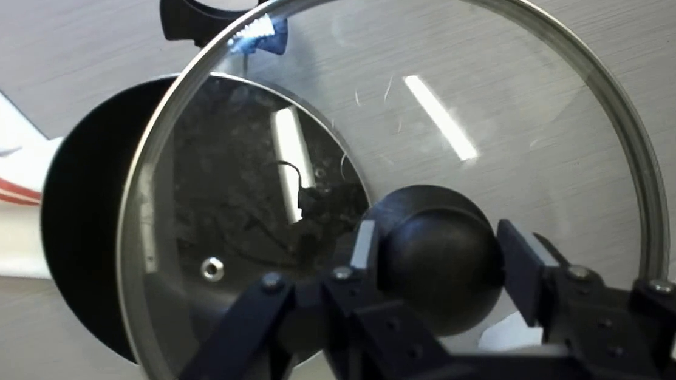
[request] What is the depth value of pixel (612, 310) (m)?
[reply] 0.096 m, roughly.
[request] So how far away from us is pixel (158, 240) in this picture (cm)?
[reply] 20.6 cm or so.
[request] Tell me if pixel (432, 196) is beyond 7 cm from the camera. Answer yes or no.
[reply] yes
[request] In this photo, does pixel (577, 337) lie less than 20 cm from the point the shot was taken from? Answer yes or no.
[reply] yes
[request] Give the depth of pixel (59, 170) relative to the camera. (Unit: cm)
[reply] I'd say 31.4 cm.
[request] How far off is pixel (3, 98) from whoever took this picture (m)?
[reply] About 0.399 m.
